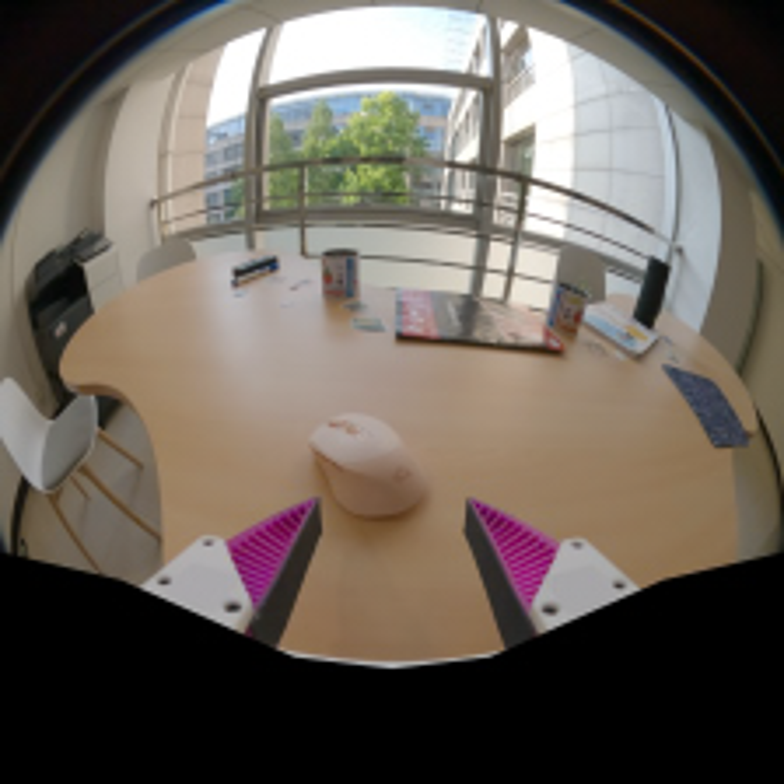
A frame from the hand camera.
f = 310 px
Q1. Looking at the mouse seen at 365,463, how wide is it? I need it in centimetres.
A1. 6.6 centimetres

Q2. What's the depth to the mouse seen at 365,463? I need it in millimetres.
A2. 221 millimetres

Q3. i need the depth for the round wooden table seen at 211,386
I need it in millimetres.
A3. 336 millimetres

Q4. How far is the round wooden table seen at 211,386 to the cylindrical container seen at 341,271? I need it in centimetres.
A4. 31.3 centimetres

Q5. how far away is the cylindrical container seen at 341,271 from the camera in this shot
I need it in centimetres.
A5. 52.3 centimetres

